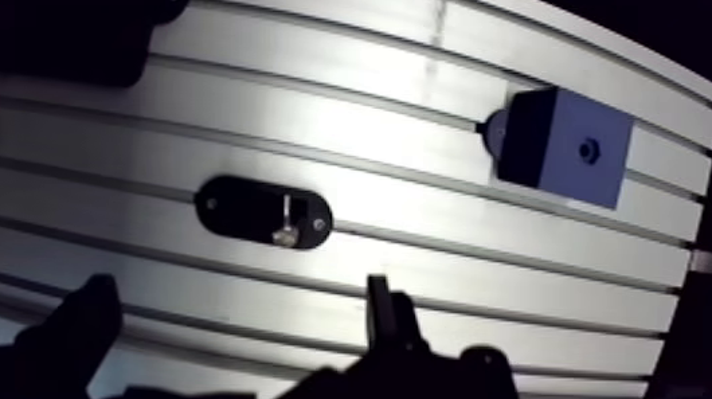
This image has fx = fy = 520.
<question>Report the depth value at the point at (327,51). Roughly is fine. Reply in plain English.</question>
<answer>The estimated depth of the point at (327,51) from the camera is 15 inches.</answer>
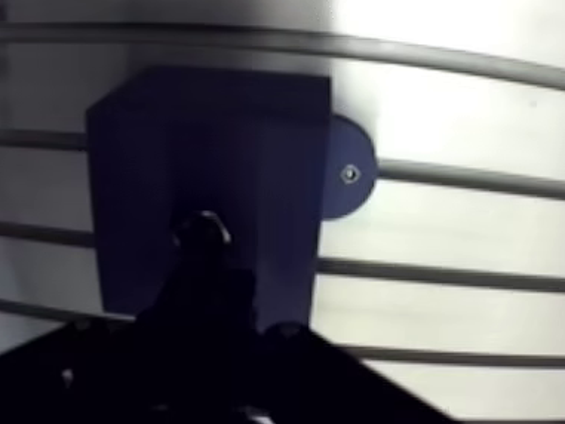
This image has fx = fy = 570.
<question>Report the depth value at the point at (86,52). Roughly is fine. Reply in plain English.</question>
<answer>The estimated depth of the point at (86,52) from the camera is 9 inches.</answer>
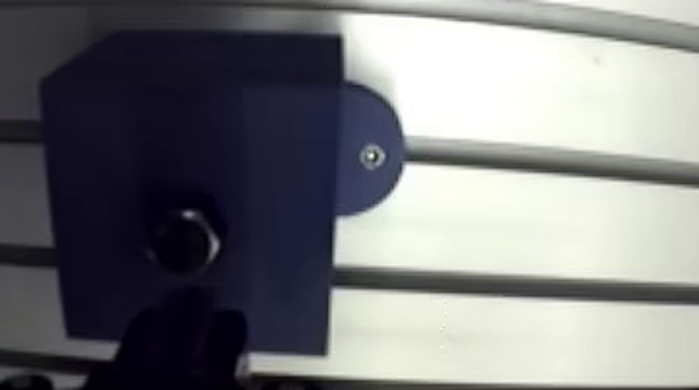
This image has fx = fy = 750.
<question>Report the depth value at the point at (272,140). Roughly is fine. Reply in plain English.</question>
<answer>The estimated depth of the point at (272,140) from the camera is 7 inches.</answer>
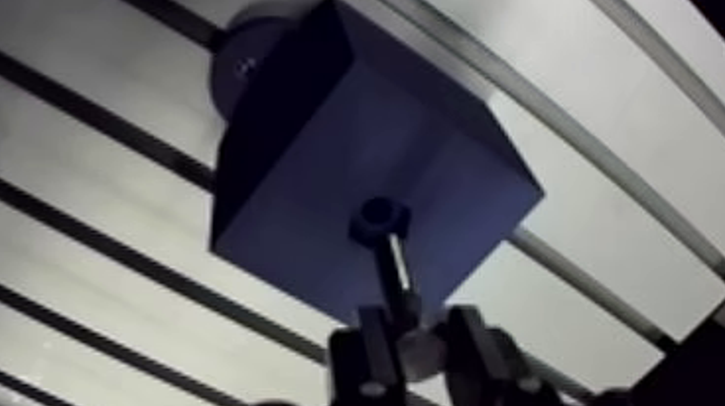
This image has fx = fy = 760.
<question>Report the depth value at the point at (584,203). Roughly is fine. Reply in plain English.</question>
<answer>The estimated depth of the point at (584,203) from the camera is 12 inches.</answer>
